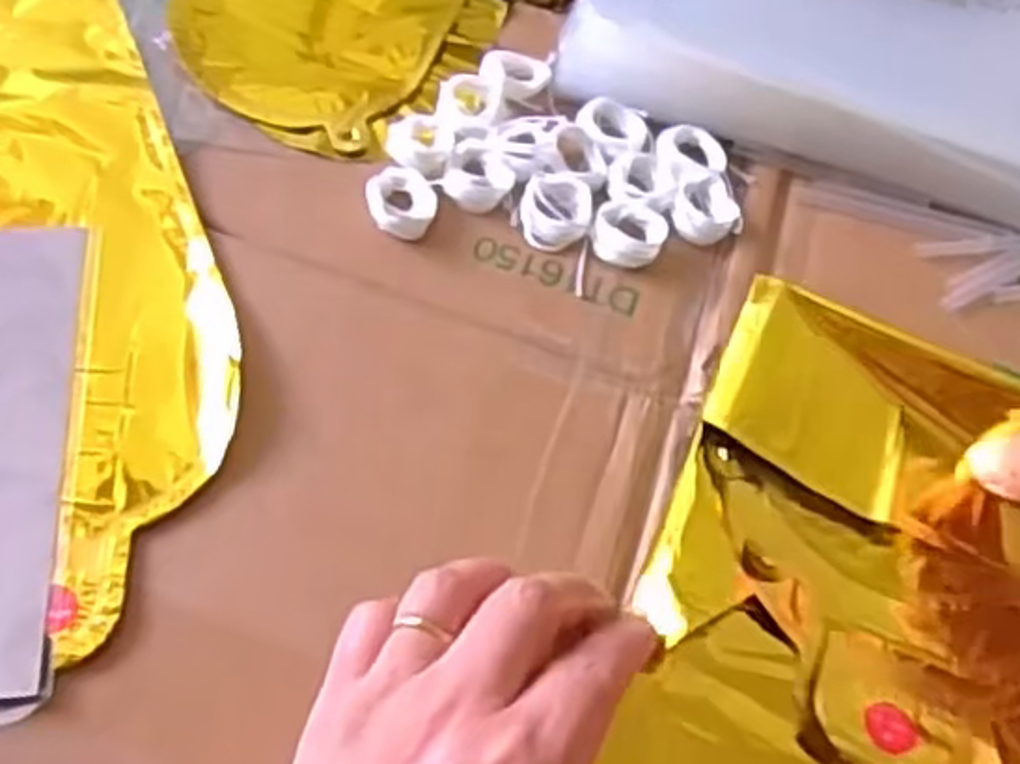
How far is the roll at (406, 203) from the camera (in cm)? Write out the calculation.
Endpoints: (402, 166), (402, 241)
Actual span ≈ 2.8 cm
Span in the image = 241 - 166 = 75 px
Focal length ≈ 1160 px
Distance = focal length * actual span / span in the image = 1160 * 2.8 / 75 = 43.3 cm
